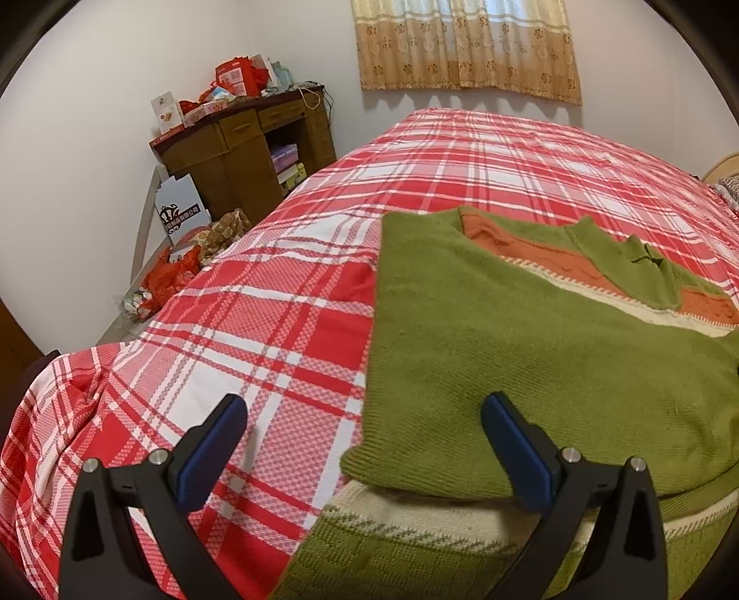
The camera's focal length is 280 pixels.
As far as I can tell, the surface at (487, 500) is 8.0 cm from the camera.
The estimated depth of the red plaid bedspread at (287, 333) from the camera is 15.6 cm.
The estimated distance from the surface at (285, 381) to the red plaid bedspread at (287, 333) is 3.2 cm.
For the surface at (279, 211) versus the surface at (285, 381), closer to the camera is the surface at (285, 381).
